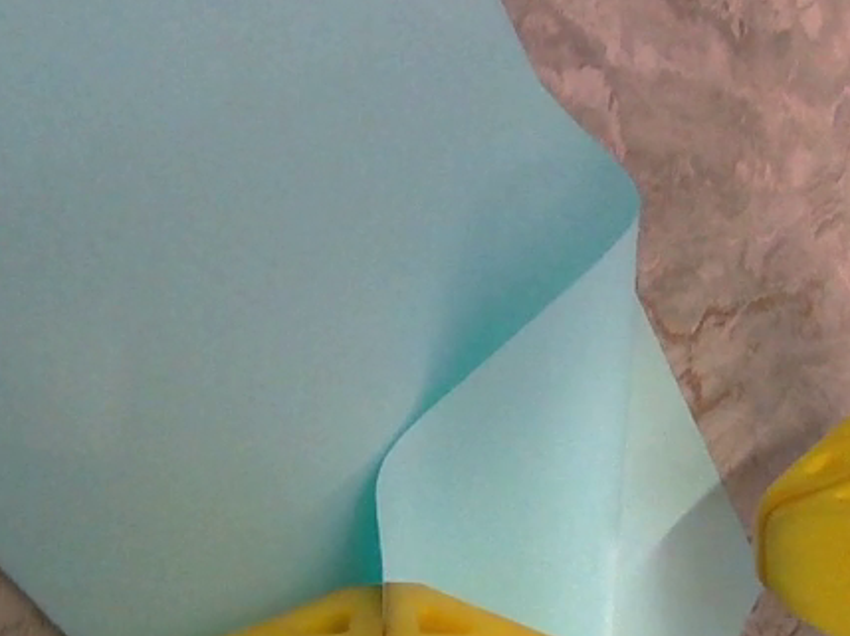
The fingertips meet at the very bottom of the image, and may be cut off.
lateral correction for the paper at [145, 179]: left
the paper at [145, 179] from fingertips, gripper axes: left by 0.025 m, then up by 0.052 m, then forward by 0.012 m
